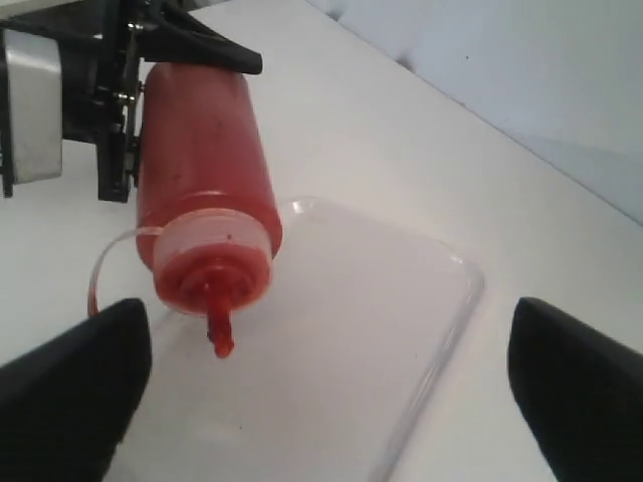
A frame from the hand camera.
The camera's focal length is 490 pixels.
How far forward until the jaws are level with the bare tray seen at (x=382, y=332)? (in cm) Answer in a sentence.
The axial distance from the jaws to the bare tray seen at (x=382, y=332) is 19.1 cm.

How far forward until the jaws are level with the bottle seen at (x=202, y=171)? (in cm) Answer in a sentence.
The axial distance from the jaws to the bottle seen at (x=202, y=171) is 9.6 cm.

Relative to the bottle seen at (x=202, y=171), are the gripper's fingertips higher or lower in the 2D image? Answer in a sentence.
The gripper's fingertips are lower in the 2D image.

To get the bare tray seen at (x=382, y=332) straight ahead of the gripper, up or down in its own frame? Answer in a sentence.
In gripper coordinates, pointing straight at the bare tray seen at (x=382, y=332) requires the gripper to move down.

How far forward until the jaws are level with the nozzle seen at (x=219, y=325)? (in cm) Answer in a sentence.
The axial distance from the jaws to the nozzle seen at (x=219, y=325) is 4.9 cm.

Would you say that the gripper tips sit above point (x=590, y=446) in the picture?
Yes.

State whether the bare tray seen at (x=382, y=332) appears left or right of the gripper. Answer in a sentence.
The bare tray seen at (x=382, y=332) is positioned to the gripper's right.

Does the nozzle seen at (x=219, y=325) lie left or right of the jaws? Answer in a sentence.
From the hand's current position, the nozzle seen at (x=219, y=325) is to the left.

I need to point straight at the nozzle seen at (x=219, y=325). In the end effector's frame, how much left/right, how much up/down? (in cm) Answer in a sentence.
To center the nozzle seen at (x=219, y=325) on the tool axis, the gripper moves 3.6 cm left and 2.1 cm down.

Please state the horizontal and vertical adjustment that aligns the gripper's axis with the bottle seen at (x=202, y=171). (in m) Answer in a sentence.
In the end effector's frame, pointing the fingers straight at the bottle seen at (x=202, y=171) calls for a shift of 0.049 m left and 0.022 m up.

